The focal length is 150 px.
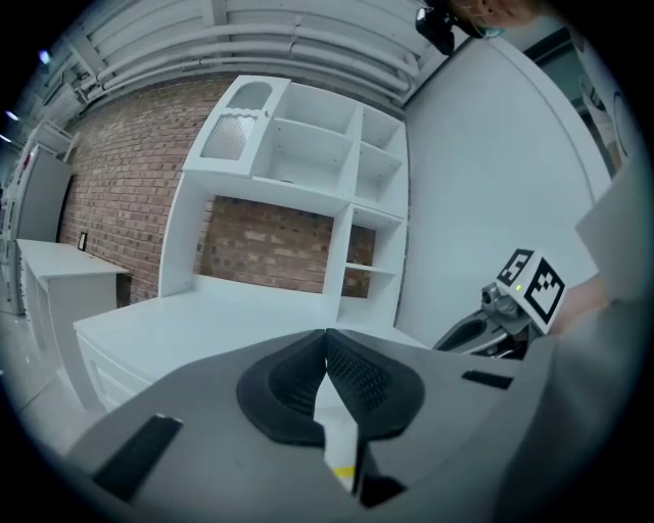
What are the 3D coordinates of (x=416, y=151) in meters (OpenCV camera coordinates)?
(0.755, -0.899, 1.035)

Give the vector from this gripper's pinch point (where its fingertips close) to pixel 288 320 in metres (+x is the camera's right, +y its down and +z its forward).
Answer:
(-0.157, 0.191, 0.464)

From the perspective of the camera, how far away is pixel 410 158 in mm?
1103

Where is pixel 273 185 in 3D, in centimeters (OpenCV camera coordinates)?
(-20.9, -28.7, 55.5)

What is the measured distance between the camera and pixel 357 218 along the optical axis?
74.8 cm

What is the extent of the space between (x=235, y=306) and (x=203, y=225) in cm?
52.1

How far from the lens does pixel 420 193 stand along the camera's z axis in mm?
1000

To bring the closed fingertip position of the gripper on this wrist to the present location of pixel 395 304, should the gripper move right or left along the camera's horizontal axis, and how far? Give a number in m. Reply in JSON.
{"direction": "right", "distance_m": 0.313}

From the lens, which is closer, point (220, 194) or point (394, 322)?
point (220, 194)

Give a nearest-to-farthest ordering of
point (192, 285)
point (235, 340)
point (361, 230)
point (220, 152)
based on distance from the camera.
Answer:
1. point (235, 340)
2. point (220, 152)
3. point (192, 285)
4. point (361, 230)

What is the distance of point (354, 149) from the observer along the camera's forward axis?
627mm

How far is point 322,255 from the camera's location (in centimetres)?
90.4

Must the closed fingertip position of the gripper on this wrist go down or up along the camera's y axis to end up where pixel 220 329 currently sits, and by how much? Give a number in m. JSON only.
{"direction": "down", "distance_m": 0.156}

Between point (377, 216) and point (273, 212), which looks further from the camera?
point (273, 212)

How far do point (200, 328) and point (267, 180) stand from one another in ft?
1.796

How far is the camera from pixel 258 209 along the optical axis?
2.654 ft

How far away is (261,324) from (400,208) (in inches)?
31.29

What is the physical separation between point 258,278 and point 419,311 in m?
1.014

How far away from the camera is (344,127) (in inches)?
32.97

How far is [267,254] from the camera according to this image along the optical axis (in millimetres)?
824

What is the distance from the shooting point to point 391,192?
0.783 m

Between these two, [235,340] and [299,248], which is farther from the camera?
[299,248]

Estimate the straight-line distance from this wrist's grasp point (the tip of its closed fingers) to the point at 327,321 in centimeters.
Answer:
55.1

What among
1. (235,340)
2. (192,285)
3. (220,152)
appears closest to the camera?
(235,340)

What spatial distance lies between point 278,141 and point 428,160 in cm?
105.8

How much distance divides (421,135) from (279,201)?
130.7 centimetres

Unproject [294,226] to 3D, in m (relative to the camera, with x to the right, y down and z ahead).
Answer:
(-0.182, -0.185, 0.863)
